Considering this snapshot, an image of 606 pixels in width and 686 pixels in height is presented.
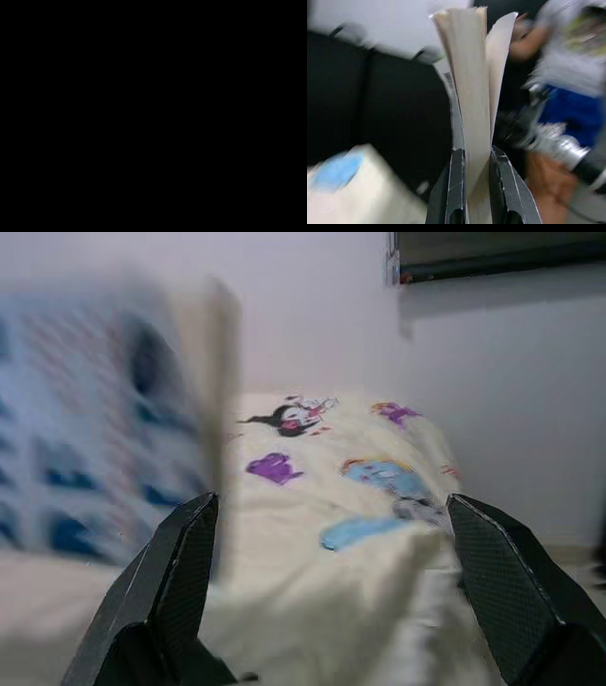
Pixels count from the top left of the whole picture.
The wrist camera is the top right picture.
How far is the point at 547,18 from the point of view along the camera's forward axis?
36.95 inches

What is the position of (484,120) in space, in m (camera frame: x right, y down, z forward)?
(0.013, 0.004, 0.094)

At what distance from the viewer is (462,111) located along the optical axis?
94 mm

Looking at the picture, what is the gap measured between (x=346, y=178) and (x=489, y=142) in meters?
0.317

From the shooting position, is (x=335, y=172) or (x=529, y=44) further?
(x=529, y=44)

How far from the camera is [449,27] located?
8.5 cm

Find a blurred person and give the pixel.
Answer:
[569, 59]

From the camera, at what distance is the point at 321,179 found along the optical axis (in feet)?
1.036

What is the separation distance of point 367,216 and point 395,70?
0.735 m

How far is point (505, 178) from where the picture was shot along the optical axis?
0.078 meters

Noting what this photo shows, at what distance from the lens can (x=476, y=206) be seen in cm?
10.3

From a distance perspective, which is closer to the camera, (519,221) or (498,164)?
(519,221)

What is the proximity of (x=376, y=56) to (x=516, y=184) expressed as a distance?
0.955m

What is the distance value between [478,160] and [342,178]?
0.313m

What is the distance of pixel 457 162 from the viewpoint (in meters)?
0.087

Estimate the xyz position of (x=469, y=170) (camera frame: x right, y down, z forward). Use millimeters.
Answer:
(7, 30, 99)

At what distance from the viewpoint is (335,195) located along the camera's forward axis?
29.7 centimetres

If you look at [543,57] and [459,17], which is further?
[543,57]
